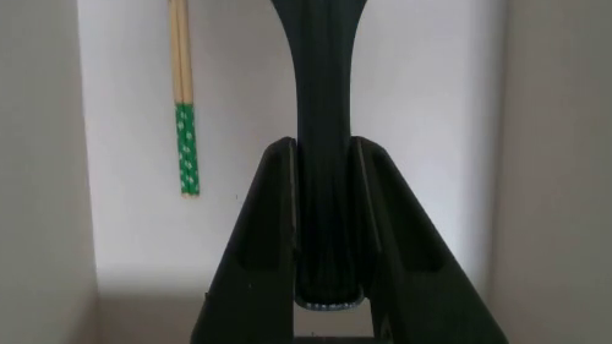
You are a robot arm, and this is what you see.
Q: Between the point at column 149, row 198 and the point at column 487, row 21, how far is it?
Options: 0.297 m | 0.136 m
A: 0.297 m
Q: Compared with the point at column 36, row 295, is the point at column 419, row 170 farther from the camera?
Options: Yes | No
A: Yes
Q: Check which of the point at column 149, row 198 and the point at column 548, row 64 is farther from the camera.
Options: the point at column 149, row 198 | the point at column 548, row 64
A: the point at column 149, row 198
Q: Please estimate how far the point at column 36, row 295 lies from the point at column 419, row 170.
Options: 0.515 m | 0.286 m
A: 0.286 m
Q: distance from camera to the point at column 512, row 228?
Options: 0.295 m | 0.648 m
A: 0.295 m
Q: What's the depth to the point at column 452, row 174?
Options: 0.616 m | 1.176 m | 0.169 m | 0.323 m
A: 0.323 m
Q: Estimate depth: the point at column 487, row 21.
Options: 0.137 m | 0.297 m
A: 0.297 m
Q: Between the point at column 452, row 174 and the point at column 548, row 64, how far is it?
Options: 0.023 m | 0.110 m | 0.050 m
A: 0.110 m
